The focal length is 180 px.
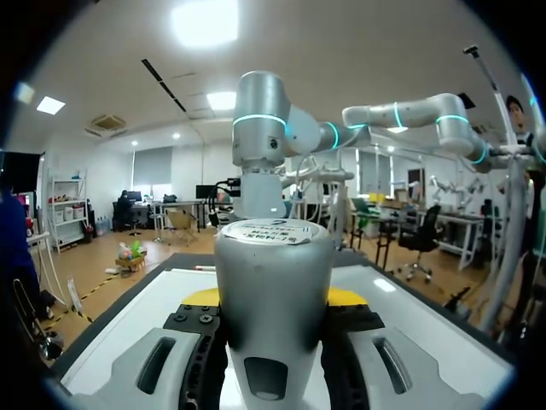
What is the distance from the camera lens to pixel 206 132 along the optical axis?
3960 mm

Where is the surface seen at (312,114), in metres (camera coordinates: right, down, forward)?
(0.734, -2.032, 3.335)

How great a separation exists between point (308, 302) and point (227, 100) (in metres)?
3.315

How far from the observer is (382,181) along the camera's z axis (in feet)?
14.172

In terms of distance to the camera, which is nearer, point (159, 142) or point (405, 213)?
point (405, 213)

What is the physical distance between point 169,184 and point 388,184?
6153 millimetres

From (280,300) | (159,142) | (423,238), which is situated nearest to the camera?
(280,300)

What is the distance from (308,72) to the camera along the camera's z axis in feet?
6.321

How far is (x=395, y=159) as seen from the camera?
4.282 meters

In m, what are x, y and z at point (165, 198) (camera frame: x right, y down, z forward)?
(-3.067, -0.354, 4.294)

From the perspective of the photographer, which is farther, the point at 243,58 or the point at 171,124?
the point at 171,124

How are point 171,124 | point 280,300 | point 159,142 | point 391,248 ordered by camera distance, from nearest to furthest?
point 280,300 → point 391,248 → point 171,124 → point 159,142

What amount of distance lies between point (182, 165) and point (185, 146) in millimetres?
554

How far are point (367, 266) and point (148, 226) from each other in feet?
17.320

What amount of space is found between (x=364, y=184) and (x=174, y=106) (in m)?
4.821

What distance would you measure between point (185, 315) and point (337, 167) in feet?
6.811

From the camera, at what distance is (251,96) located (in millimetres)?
269

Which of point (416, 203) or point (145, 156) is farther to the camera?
point (145, 156)

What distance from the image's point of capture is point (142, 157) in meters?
4.117

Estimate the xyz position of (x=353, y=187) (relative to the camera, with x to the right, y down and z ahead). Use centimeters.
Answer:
(204.1, -64.2, 452.4)

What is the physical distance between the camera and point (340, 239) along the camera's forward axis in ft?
6.955

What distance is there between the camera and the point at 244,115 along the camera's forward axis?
0.902 feet

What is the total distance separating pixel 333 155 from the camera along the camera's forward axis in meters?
4.920
